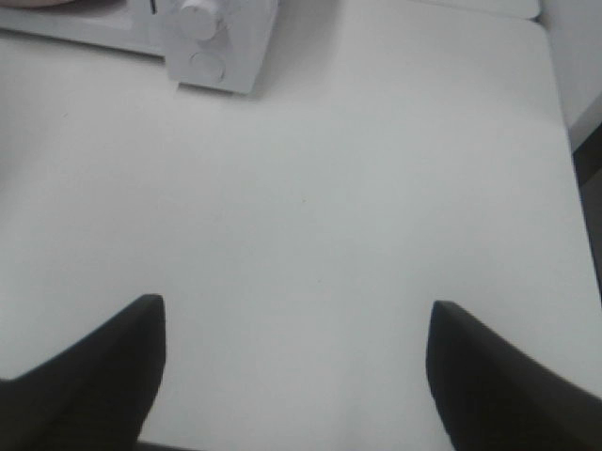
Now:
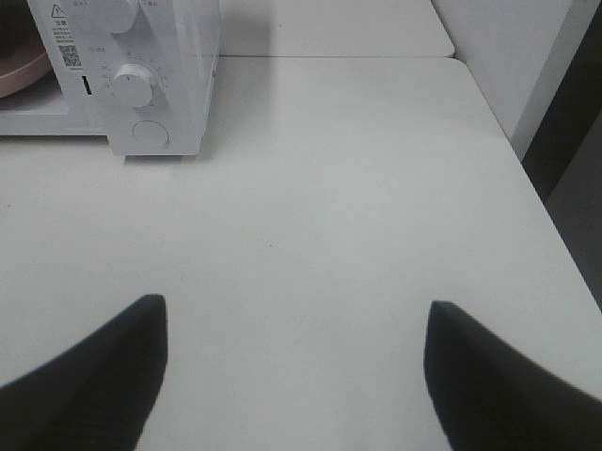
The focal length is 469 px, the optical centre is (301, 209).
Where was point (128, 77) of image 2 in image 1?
[195, 9]
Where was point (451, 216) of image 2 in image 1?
[487, 204]
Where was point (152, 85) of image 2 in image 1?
[218, 20]
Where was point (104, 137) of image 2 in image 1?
[162, 58]
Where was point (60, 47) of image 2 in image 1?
out of view
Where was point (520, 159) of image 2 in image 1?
[573, 150]
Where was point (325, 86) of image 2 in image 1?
[391, 34]
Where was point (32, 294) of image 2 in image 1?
[83, 207]
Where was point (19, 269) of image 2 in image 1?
[72, 179]
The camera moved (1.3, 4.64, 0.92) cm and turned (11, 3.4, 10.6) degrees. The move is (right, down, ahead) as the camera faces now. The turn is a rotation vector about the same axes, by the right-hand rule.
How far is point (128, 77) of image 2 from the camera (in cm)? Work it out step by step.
Same point in image 1: (195, 9)
Lens distortion: small
Without the rotation = (195, 9) rotated by (-11, -3.4, -10.6) degrees = (146, 130)
Shift in y = 130 - 77 = 53 px
Pixels from centre = 130 - 209 = -79 px
Depth = (focal length × move down - pixels from centre × move ahead) / shift = (469 × 4.64 - (-79) × 0.92) / 53 = (2176.16 - (-72.68)) / 53 = 2248.84 / 53 = 42.4 cm
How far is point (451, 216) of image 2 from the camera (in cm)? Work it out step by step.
Same point in image 1: (487, 204)
Lens distortion: small
Without the rotation = (487, 204) rotated by (-11, -3.4, -10.6) degrees = (461, 262)
Shift in y = 262 - 216 = 46 px
Pixels from centre = 262 - 209 = 53 px
Depth = (focal length × move down - pixels from centre × move ahead) / shift = (469 × 4.64 - 53 × 0.92) / 46 = (2176.16 - 48.76) / 46 = 2127.4 / 46 = 46.2 cm
